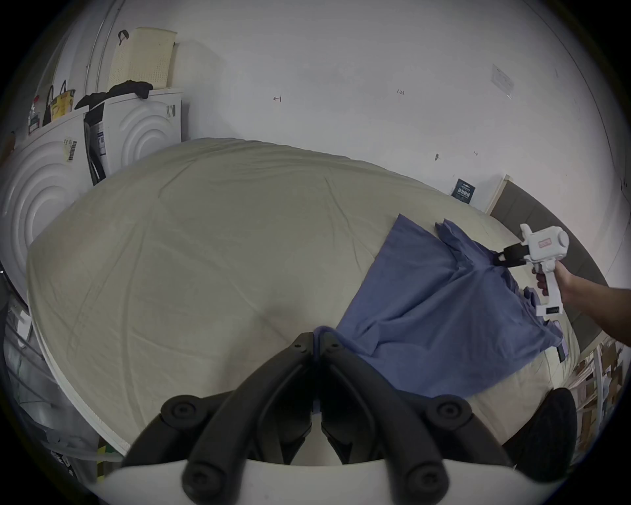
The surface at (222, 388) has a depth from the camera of 127 mm.
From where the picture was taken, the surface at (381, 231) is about 363 mm away.
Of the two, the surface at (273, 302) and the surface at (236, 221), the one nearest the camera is the surface at (273, 302).
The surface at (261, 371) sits 66 mm from the camera.
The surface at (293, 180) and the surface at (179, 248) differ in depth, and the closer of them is the surface at (179, 248).
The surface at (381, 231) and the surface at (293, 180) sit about 271 mm from each other.
